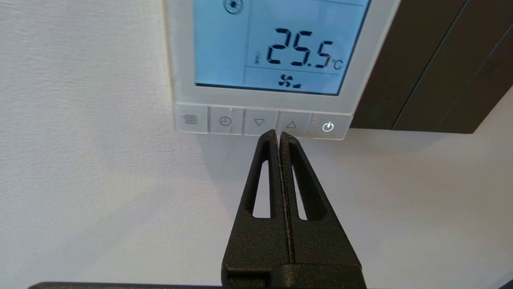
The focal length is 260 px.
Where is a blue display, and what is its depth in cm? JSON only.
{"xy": [275, 44], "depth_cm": 9.9}
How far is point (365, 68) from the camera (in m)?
0.110
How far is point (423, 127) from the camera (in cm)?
14.6
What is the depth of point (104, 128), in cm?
13.8
